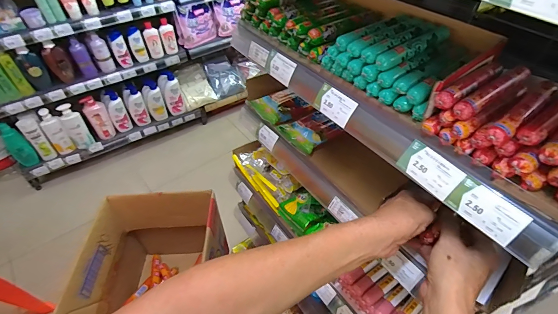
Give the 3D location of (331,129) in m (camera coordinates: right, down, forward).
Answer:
(0.109, -0.057, 0.642)

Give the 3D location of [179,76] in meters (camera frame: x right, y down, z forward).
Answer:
(-0.536, -0.430, 1.664)

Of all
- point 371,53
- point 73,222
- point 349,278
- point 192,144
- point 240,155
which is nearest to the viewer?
point 371,53

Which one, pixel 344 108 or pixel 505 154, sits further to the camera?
pixel 344 108

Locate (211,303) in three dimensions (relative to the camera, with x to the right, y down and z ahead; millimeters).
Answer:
(-63, 137, 285)

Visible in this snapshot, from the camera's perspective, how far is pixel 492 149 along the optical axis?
1.089ft

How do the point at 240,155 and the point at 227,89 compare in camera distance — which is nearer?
the point at 240,155

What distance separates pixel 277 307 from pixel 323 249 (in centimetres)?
7.8

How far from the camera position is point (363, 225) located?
0.364 meters

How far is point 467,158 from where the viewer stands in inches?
13.84

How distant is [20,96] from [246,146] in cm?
99.3

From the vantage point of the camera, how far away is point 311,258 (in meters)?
0.331

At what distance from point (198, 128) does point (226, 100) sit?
229mm

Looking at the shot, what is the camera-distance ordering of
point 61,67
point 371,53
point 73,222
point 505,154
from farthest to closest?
point 73,222 > point 61,67 > point 371,53 > point 505,154

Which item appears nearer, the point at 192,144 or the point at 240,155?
the point at 240,155

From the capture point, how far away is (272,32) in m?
0.545

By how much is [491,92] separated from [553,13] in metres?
0.152

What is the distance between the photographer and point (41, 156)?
129.5cm

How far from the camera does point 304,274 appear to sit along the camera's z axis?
1.079 feet

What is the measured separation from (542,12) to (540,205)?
7.31 inches

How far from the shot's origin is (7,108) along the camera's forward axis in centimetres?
115.6

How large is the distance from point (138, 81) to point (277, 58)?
3.740 feet

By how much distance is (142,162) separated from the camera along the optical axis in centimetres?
158.5
